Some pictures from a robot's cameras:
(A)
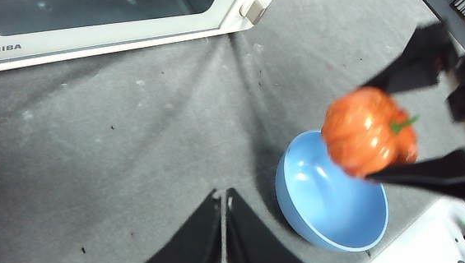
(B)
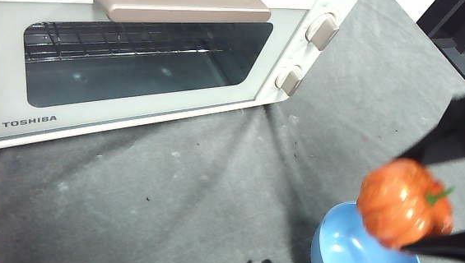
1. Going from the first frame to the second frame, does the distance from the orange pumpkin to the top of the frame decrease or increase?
increase
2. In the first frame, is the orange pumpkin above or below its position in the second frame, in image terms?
above
